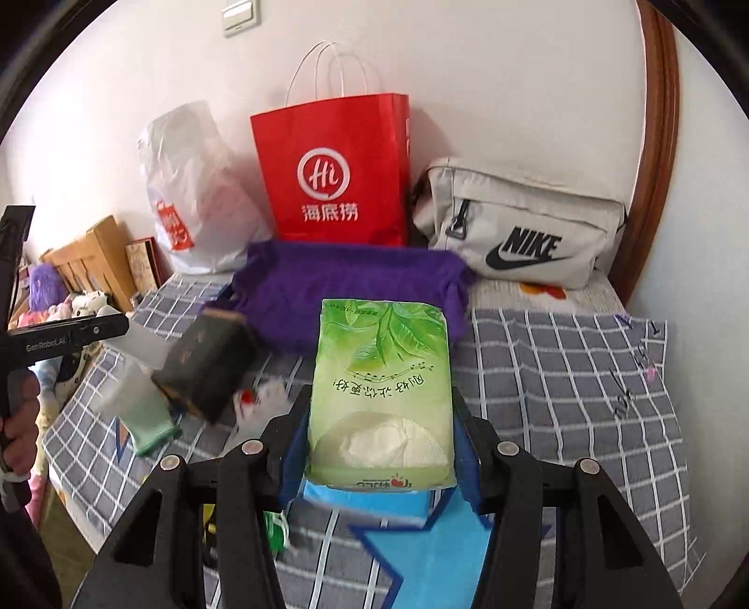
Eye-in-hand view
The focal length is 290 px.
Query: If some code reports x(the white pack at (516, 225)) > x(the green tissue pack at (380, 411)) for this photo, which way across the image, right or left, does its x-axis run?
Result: Right.
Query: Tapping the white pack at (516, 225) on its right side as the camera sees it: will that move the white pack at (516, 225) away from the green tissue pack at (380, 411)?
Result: No.
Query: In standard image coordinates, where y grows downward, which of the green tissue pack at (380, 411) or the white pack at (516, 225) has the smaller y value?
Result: The white pack.
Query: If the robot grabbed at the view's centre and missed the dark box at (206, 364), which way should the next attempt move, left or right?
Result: Left.
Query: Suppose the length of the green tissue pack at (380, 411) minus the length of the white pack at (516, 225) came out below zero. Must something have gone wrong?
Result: No.
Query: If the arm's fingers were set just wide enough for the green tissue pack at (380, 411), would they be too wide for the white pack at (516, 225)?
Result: No.
